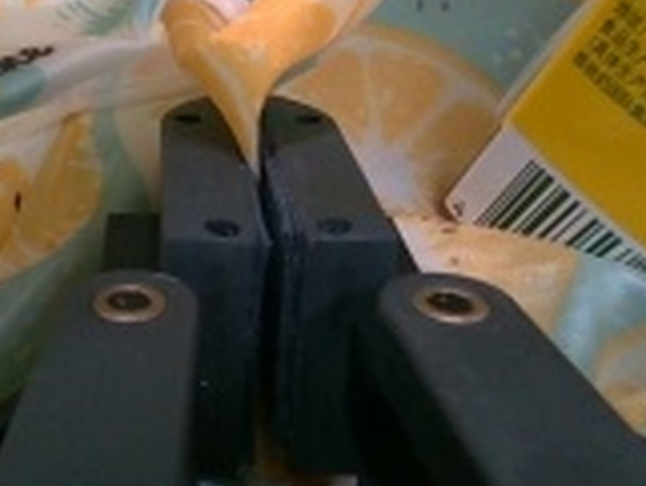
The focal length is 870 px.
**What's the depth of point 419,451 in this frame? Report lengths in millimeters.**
69 mm

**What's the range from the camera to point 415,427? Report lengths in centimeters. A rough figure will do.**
7 cm

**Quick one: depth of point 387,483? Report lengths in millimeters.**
83 mm

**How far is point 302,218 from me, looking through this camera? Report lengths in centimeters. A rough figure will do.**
9 cm

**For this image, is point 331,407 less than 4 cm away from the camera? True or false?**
false

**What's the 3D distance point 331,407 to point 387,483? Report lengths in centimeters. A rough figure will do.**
1 cm

